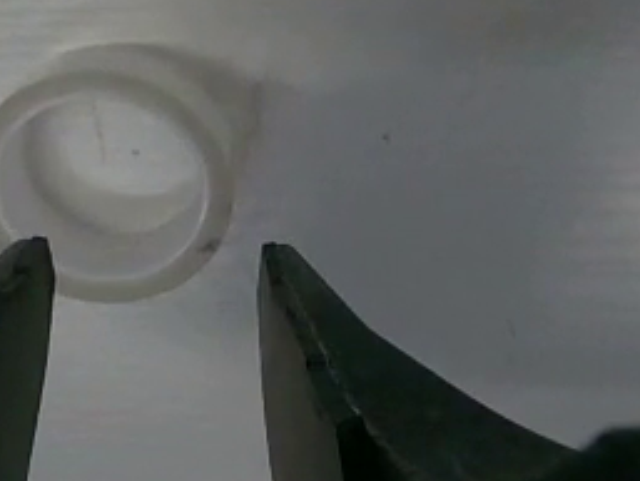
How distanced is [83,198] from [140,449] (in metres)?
0.07

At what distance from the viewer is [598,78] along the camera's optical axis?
0.20m

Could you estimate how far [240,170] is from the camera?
202 mm

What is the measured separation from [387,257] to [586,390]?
2.14 inches

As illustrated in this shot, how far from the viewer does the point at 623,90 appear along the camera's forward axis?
19.6 cm

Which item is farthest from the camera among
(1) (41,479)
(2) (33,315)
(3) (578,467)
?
(1) (41,479)

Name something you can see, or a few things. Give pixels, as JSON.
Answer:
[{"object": "ring", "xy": [108, 170]}]

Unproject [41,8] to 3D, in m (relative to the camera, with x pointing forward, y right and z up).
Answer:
(0.186, -0.055, 0.046)

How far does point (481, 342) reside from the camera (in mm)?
221

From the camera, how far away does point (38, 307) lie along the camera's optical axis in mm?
142

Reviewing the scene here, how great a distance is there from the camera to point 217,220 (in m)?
0.20

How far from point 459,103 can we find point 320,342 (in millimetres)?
104

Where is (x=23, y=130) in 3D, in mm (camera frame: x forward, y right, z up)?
(196, -62, 23)

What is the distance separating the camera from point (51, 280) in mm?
159

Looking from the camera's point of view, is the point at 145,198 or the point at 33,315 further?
the point at 145,198

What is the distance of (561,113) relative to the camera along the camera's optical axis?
19.8cm

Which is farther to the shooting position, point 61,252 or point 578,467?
point 61,252

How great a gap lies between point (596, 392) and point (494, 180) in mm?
56
